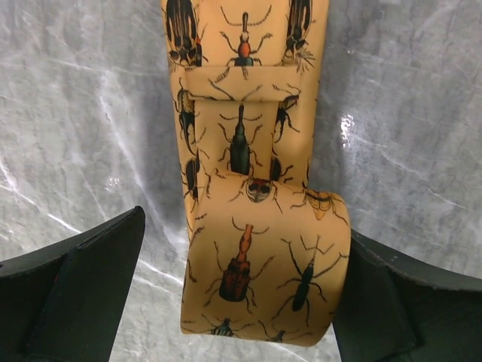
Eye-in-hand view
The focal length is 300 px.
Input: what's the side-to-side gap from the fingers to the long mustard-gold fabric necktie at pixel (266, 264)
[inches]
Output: 0.6 inches to the right
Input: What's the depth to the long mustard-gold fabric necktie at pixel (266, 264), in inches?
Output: 3.8 inches
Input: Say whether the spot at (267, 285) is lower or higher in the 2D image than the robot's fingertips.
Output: lower
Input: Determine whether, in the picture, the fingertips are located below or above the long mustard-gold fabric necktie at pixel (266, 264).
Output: above
